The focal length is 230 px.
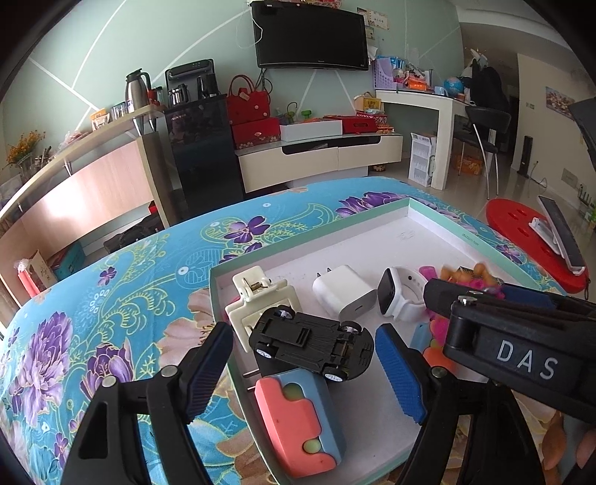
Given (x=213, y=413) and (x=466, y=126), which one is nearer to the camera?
(x=213, y=413)

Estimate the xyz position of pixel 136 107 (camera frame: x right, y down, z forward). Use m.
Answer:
(-0.809, -0.757, 0.695)

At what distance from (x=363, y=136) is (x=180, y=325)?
5.340 ft

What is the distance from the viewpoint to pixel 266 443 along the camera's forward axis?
10.7 cm

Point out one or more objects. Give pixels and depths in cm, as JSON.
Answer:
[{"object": "white charger", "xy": [343, 291], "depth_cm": 18.8}, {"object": "white smartwatch", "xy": [399, 295], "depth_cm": 17.0}, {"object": "black toy car", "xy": [311, 345], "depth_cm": 12.5}, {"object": "coral-and-blue block", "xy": [298, 422], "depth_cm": 10.7}, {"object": "cream clip", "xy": [261, 299], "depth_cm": 15.0}]

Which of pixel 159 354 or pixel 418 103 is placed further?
pixel 418 103

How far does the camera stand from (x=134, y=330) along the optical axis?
202 millimetres

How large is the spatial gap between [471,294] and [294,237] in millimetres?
200

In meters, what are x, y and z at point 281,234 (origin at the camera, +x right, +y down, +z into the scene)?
(-0.028, -0.039, 0.310)

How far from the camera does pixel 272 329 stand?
0.135m

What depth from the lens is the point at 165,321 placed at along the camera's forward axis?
212 mm

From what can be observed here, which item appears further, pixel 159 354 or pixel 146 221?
pixel 146 221

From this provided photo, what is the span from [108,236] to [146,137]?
3.074 ft

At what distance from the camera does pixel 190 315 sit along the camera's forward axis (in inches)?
8.55

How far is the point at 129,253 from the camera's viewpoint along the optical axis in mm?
305

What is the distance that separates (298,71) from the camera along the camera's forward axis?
1231 millimetres

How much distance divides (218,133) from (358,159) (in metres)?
0.974

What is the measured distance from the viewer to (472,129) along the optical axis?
1.906 m
